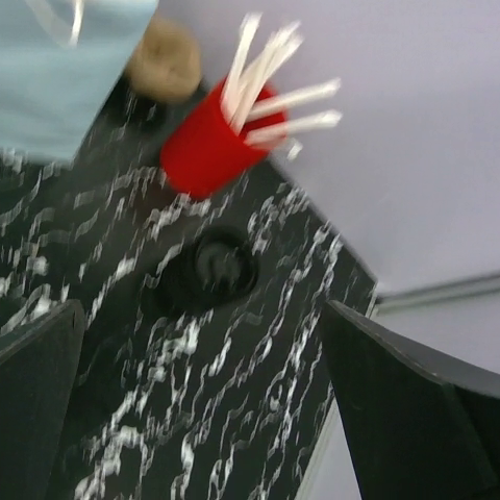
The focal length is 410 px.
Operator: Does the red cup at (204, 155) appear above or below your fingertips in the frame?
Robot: above
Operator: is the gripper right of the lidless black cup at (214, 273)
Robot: no
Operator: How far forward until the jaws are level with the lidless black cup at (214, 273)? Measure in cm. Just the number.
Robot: 21.6
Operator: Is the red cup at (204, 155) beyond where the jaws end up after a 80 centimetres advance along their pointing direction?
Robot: no
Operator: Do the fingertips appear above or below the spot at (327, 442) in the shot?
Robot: above
